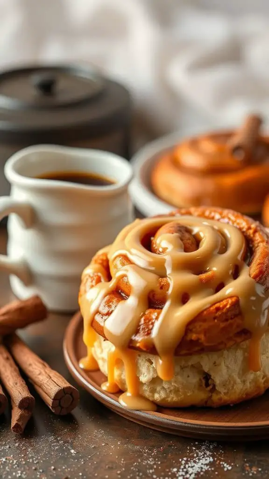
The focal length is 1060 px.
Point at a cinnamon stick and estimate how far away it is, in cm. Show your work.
Pixel: (43, 377)
Endpoints: (6, 336), (72, 409)
Size in the image = sqrt((72 - 6)^2 + (409 - 336)^2) = 98 px
True size: about 5.9 cm
Distance = focal length * true size / size in the image = 1060 * 5.9 / 98 = 63.8 cm
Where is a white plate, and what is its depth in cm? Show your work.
Pixel: (145, 170)
Endpoints: (138, 210), (168, 134)
Size in the image = sqrt((168 - 138)^2 + (210 - 134)^2) = 82 px
True size: about 6.5 cm
Distance = focal length * true size / size in the image = 1060 * 6.5 / 82 = 84.0 cm
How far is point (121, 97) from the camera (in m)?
0.85
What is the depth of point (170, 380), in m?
0.61
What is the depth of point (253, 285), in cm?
60.5
